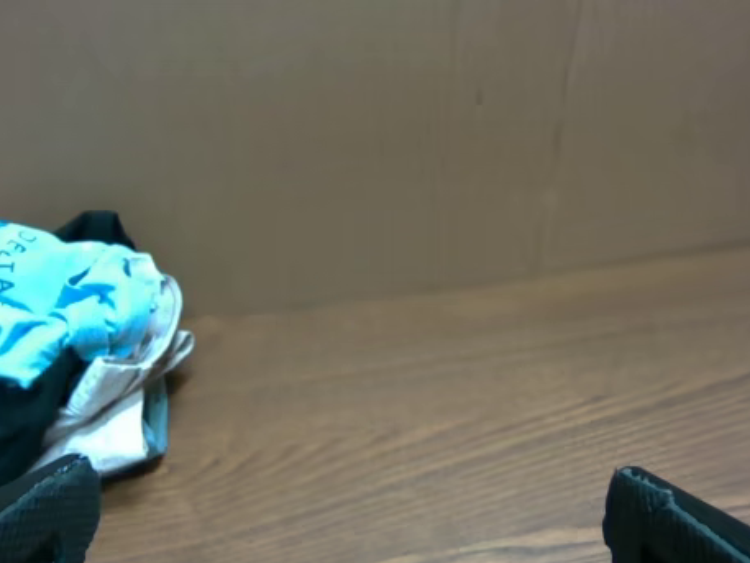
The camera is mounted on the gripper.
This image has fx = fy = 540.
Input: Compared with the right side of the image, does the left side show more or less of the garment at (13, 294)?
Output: More
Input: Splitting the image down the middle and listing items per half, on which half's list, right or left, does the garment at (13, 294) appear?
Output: Left
